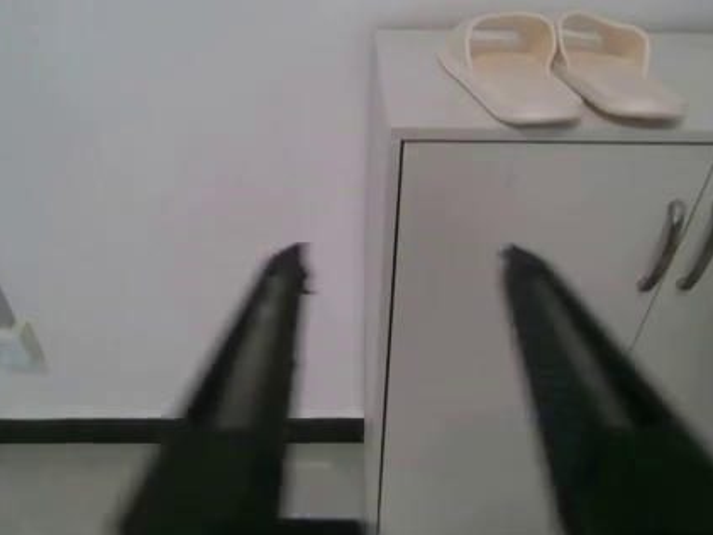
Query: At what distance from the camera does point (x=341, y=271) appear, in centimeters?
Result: 74.7
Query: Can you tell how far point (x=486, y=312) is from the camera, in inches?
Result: 18.5
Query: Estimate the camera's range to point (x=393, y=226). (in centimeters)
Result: 40.8
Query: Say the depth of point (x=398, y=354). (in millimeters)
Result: 492
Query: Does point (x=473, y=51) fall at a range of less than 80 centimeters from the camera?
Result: Yes.
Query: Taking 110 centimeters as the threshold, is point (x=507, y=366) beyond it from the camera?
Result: No.
